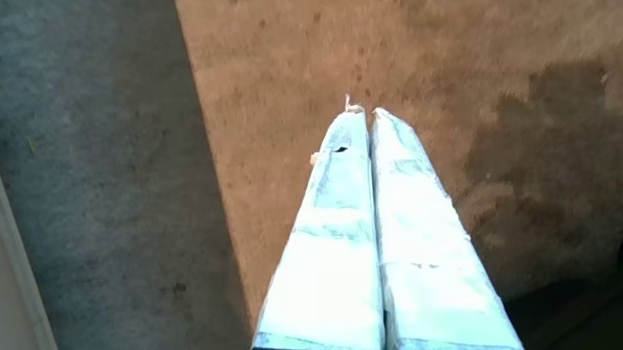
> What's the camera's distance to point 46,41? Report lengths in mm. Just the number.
533
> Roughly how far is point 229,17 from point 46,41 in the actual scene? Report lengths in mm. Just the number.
188
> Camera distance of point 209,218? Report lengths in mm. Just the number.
574
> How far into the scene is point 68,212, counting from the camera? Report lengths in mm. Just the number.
577
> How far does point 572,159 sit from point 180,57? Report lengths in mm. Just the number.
415
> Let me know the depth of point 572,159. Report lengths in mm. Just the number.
543
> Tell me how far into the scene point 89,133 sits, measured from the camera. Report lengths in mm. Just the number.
555
